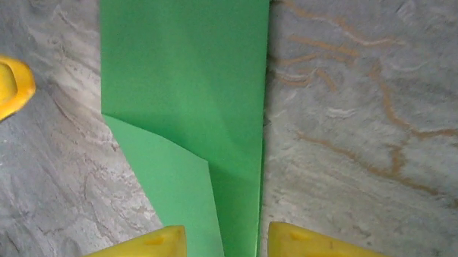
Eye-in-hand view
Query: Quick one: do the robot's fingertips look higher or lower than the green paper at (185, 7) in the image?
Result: lower
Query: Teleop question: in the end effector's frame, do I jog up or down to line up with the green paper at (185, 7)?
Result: up
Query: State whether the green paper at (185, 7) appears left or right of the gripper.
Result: left
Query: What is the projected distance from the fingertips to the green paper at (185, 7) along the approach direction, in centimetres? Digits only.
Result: 5.9
